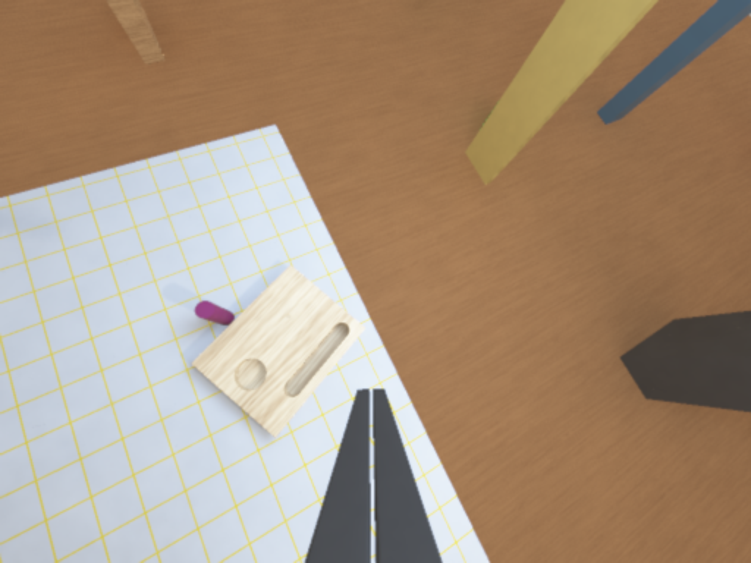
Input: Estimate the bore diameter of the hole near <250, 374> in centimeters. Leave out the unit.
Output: 3
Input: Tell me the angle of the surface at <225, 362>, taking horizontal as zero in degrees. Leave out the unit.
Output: 0
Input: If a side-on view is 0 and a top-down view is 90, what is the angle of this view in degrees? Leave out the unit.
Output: 72
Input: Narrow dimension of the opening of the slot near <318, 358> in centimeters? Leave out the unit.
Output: 2
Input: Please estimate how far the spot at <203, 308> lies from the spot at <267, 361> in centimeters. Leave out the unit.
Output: 9
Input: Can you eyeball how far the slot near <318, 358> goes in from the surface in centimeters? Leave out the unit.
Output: 2
